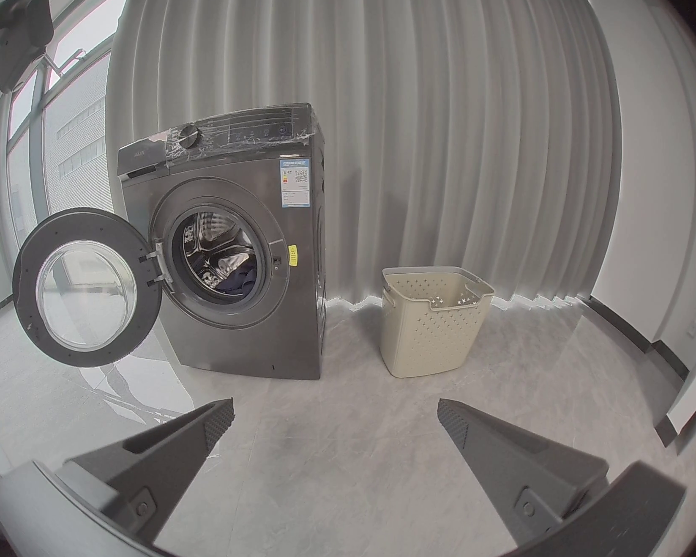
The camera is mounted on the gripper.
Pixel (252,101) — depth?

785 mm

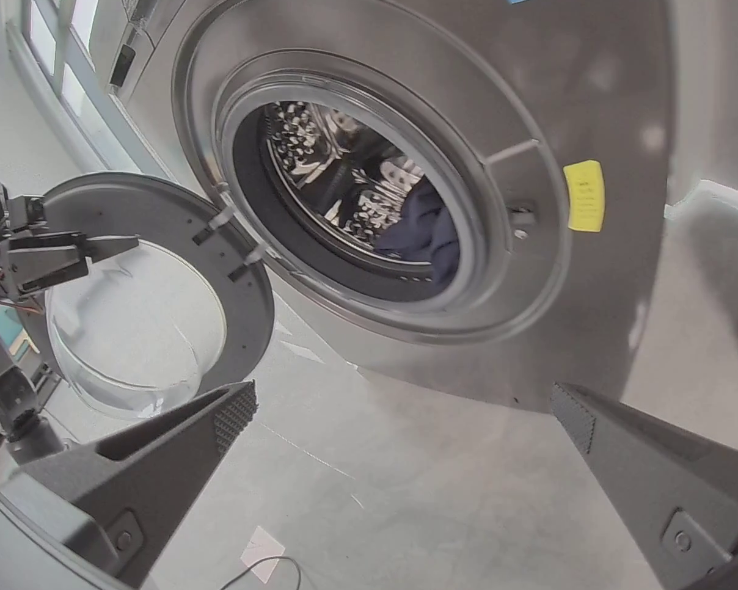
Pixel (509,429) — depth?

544 mm

